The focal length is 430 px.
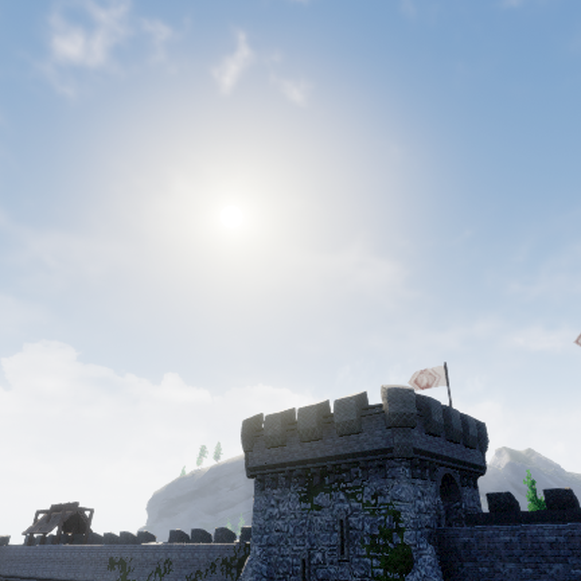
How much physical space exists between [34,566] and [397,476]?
1634 inches

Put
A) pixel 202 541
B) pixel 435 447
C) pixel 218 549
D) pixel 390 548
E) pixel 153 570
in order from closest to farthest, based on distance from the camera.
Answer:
pixel 390 548 < pixel 435 447 < pixel 218 549 < pixel 153 570 < pixel 202 541

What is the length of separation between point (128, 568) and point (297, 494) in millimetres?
19715

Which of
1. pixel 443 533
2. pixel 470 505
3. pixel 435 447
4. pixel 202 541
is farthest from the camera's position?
pixel 202 541

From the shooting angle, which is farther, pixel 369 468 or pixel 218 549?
pixel 218 549

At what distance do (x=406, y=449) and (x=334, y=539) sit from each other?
5.72m

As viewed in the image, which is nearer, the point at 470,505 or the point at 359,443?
the point at 359,443

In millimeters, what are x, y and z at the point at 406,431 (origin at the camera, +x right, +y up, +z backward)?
(5615, -6778, -19630)

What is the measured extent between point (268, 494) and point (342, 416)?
6831 mm

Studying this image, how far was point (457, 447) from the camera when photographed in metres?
23.5

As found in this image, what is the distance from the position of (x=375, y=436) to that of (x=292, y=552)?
294 inches

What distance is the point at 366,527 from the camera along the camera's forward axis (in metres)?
19.4

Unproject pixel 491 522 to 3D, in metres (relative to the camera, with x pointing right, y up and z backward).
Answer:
(10.69, -12.37, -21.28)

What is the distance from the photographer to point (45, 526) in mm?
46082

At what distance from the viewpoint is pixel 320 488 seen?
861 inches

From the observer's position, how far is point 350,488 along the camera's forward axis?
68.0 feet

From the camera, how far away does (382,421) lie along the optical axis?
2040cm

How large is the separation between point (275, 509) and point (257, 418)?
521 centimetres

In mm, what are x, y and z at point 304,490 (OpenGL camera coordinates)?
(916, -10726, -22519)

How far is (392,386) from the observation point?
20844 millimetres

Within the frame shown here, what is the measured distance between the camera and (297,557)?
2123cm

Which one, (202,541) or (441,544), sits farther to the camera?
(202,541)

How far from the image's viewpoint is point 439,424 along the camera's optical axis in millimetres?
21456
